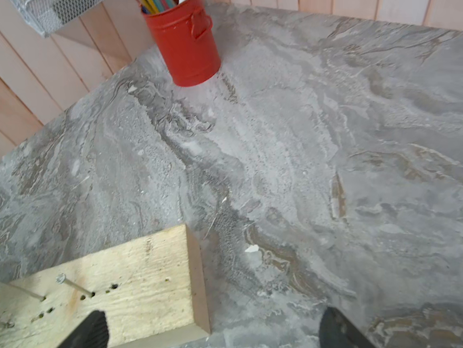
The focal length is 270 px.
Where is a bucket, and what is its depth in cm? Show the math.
Pixel: (181, 28)
Endpoints: (161, 52), (211, 29)
Span in pixels = sqrt((211 - 161)^2 + (52 - 29)^2) = 55 px
Physical span ≈ 8.5 cm
Depth = focal length * physical span / span in pixels = 270 * 8.5 / 55 = 41.7 cm
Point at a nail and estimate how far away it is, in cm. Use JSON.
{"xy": [60, 277], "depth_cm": 20.4}
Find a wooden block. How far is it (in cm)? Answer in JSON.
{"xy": [154, 307], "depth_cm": 20.7}
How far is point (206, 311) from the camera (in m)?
0.225
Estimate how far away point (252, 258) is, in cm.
24.8
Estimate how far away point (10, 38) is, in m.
0.496
